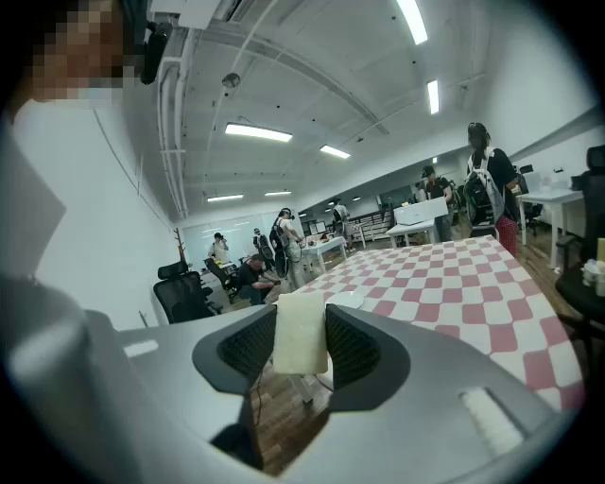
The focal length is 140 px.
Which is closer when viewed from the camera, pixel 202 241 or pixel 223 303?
pixel 223 303

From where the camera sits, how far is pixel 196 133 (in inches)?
86.62

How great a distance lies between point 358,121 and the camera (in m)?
3.067

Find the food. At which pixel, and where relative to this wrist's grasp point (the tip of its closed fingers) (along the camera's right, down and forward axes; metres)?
(300, 332), offset (0.006, 0.015, -0.015)

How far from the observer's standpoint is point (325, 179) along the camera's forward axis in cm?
526.3

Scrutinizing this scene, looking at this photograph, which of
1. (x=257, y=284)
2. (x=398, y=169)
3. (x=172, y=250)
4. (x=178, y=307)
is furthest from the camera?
(x=398, y=169)

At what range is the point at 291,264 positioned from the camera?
7.652 feet

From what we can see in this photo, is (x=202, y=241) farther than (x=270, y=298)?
Yes

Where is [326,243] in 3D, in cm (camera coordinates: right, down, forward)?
(41.4, 10.3, 240.6)

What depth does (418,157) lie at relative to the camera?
9.999ft

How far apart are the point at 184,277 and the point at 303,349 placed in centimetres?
177.2

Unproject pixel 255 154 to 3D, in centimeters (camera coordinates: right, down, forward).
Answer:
(-136.2, -243.0, 375.1)

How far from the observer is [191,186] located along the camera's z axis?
3815 millimetres

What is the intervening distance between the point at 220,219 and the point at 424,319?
5.762 metres

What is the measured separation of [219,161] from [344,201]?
4.866 m

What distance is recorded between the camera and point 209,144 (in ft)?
6.387

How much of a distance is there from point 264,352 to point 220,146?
417.6cm

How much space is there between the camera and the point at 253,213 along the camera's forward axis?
18.054 feet
